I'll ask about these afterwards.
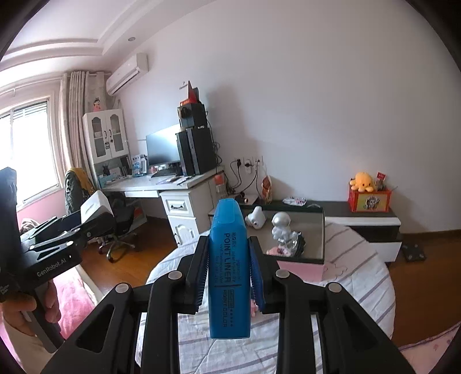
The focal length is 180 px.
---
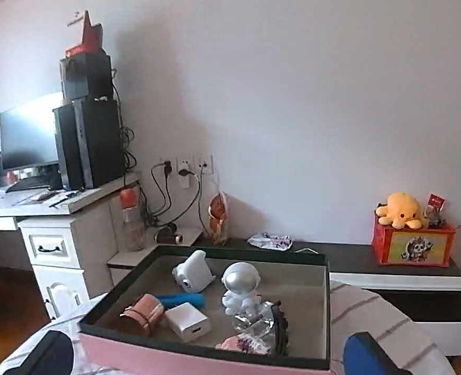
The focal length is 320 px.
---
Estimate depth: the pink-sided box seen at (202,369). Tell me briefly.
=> Depth: 27.6 cm.
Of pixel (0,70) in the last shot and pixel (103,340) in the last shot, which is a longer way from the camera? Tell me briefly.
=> Probably pixel (0,70) in the last shot.
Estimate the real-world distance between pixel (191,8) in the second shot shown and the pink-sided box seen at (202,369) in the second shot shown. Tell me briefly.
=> About 142.2 cm apart.
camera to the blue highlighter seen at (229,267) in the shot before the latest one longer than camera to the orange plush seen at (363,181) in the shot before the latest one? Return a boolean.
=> False
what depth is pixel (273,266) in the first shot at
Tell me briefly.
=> 7.8 cm.
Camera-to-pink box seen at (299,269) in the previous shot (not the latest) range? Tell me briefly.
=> It's 29.5 cm away.
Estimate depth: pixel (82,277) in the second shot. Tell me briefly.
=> It's roughly 107.1 cm from the lens.
